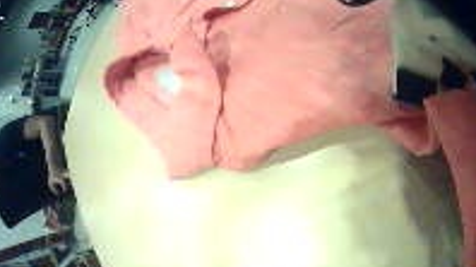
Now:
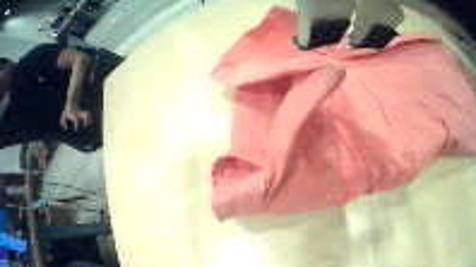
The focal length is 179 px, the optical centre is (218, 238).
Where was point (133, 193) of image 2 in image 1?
[109, 252]
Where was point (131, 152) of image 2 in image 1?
[94, 210]
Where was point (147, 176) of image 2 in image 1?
[111, 233]
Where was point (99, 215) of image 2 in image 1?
hidden
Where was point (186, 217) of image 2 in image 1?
out of view
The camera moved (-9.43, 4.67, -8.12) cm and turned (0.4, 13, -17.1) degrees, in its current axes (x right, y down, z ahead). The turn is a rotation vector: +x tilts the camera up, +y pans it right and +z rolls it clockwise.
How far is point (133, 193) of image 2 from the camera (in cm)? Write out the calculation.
Same point in image 1: (109, 252)
Lens distortion: too large to triangulate
Depth by eye: about 33.0 cm
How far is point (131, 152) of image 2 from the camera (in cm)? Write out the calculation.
Same point in image 1: (94, 210)
Lens distortion: too large to triangulate
Depth by eye: about 32.4 cm
